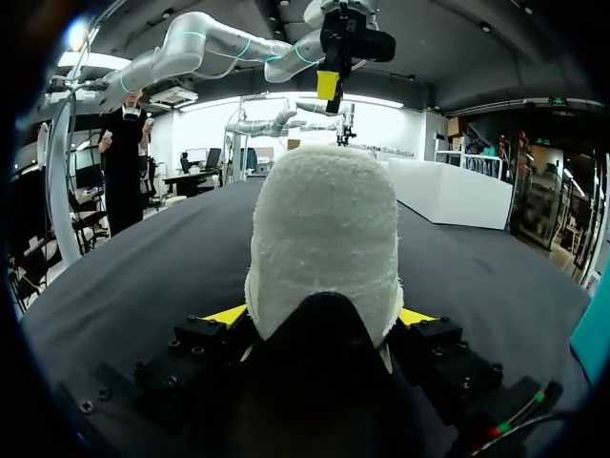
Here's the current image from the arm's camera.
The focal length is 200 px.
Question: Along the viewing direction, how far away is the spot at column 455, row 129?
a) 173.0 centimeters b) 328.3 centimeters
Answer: b

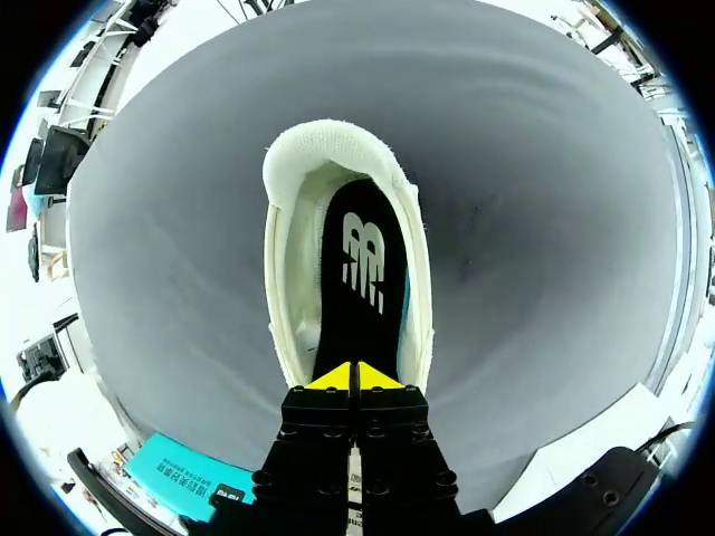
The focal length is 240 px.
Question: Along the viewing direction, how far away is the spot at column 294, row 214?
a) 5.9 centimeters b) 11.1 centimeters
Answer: b

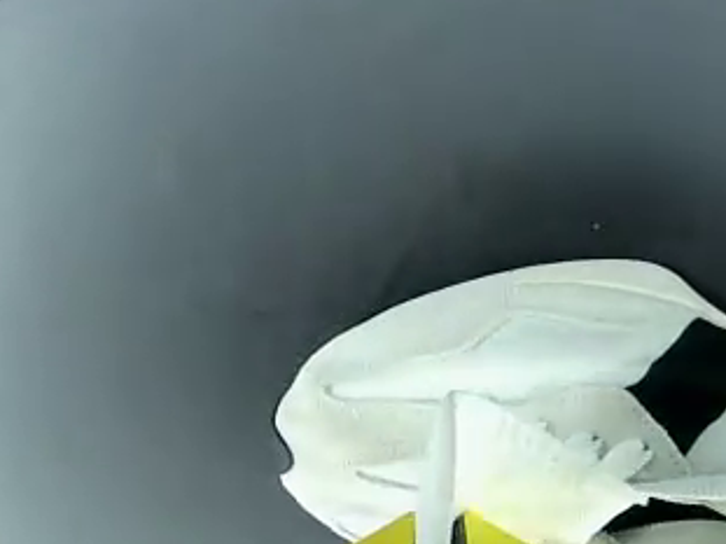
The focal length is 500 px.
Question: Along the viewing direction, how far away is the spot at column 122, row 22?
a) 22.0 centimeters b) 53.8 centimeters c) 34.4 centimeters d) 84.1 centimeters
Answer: a

